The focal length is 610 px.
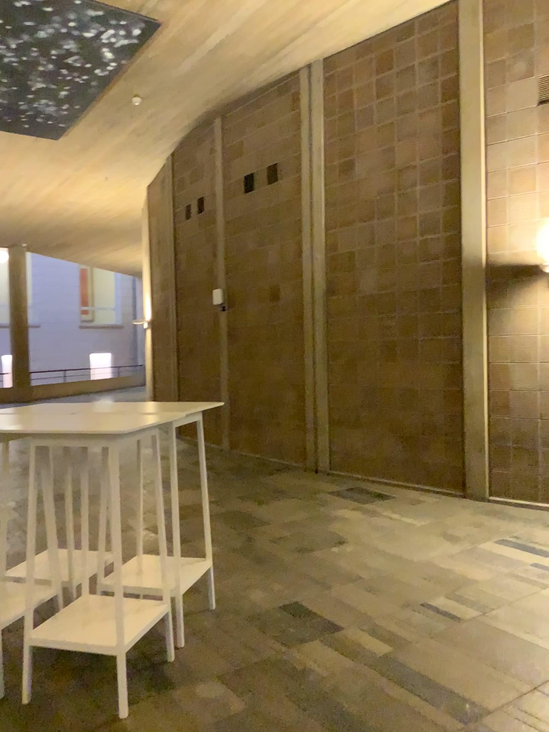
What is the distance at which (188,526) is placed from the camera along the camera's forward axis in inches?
186

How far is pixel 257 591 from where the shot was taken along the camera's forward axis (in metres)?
3.67

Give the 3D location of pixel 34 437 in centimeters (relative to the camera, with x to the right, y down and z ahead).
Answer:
(-109, 36, 278)

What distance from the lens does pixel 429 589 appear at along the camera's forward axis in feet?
12.0

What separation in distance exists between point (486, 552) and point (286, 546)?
1414 mm

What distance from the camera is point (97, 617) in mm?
2713

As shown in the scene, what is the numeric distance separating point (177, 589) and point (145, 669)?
15.1 inches

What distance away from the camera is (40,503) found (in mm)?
3287

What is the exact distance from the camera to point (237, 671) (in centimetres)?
279

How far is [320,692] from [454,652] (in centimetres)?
73

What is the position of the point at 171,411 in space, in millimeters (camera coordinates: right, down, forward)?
(-509, 269, 3043)

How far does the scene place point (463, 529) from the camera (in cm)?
470

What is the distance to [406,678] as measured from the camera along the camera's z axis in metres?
2.71

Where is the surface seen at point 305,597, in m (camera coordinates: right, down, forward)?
(0.19, 1.41, 3.57)

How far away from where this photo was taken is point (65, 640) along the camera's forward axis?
2525 mm
